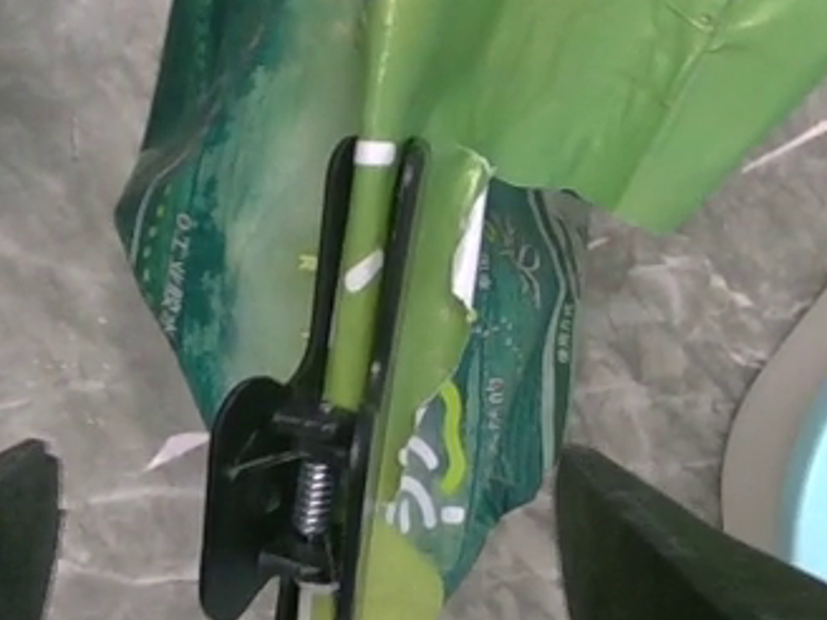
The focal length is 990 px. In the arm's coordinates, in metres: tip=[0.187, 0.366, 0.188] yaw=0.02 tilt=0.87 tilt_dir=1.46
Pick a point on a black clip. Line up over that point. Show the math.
Black clip: at (288, 459)
Spot straight below the gripper: (303, 465)
Error right in the image ≈ -0.004 m
Error up in the image ≈ 0.002 m
Image right, in the arm's axes = (cos(yaw), sin(yaw)) = (cos(0.02), sin(0.02)) = (1.000, 0.020)
Image up, in the arm's axes = (-sin(yaw), cos(yaw)) = (-0.020, 1.000)
Move = error right × image right + error up × image up = -0.004 × (1.000, 0.020) + 0.002 × (-0.020, 1.000) = (-0.004, 0.002) m
New position = tip + move = (0.187, 0.366) + (-0.004, 0.002) = (0.183, 0.368) m
Length of the move = √((-0.004)² + 0.002²) = 0.004 m
Lined up to begin with (within 0.02 m)? 0.004 < 0.02, so yes
